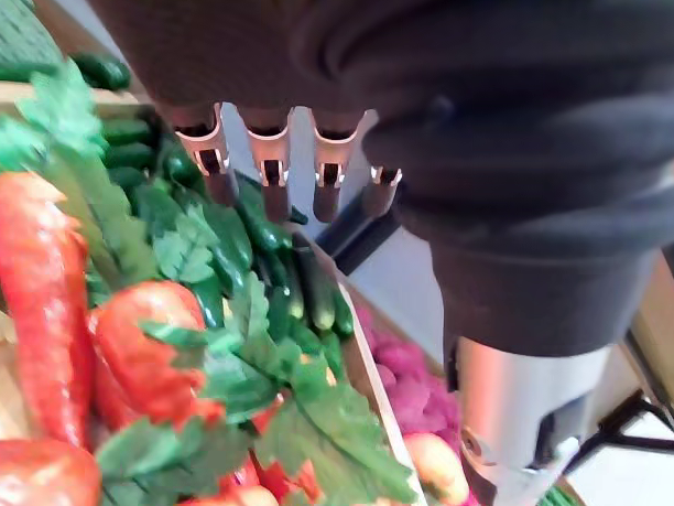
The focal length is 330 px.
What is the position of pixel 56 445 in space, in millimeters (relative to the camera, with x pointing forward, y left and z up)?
(100, 87, -60)

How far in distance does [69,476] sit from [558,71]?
143mm

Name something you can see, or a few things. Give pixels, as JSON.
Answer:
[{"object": "carrots", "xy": [40, 307]}]

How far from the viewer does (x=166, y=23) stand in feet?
0.211

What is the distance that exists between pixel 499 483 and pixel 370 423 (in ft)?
0.197

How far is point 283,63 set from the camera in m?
0.068

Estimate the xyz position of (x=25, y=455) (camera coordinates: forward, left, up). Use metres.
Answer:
(0.091, 0.088, -0.057)

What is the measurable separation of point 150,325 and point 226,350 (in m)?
0.031

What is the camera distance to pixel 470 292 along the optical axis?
0.064 m

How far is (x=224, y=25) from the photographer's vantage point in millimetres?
63

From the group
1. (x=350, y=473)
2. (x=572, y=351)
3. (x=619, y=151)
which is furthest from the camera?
(x=350, y=473)

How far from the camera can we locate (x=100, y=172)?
0.160m

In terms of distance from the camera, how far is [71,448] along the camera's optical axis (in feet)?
0.333

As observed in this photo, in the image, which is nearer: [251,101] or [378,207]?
[251,101]

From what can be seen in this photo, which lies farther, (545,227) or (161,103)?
(161,103)

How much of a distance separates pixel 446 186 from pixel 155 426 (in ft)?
0.414

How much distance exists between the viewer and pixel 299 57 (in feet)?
0.215

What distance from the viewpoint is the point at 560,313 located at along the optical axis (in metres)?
0.059
